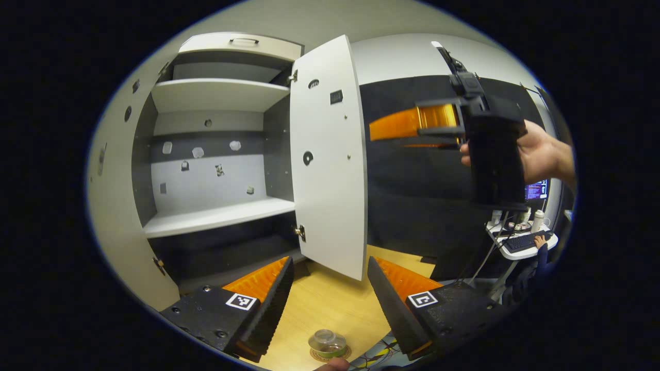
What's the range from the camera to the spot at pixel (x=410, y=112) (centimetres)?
16.8 centimeters
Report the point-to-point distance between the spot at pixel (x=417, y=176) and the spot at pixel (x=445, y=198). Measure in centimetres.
25.1 centimeters
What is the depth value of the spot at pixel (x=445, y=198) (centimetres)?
85.6 centimeters
